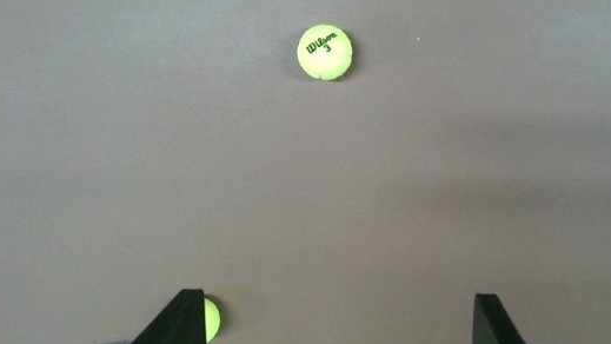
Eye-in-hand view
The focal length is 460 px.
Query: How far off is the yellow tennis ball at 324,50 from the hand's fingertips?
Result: ~42.8 cm.
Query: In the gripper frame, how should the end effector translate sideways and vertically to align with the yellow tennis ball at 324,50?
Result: Left: 4.4 cm, up: 14.4 cm.
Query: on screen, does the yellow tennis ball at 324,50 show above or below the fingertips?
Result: Above.
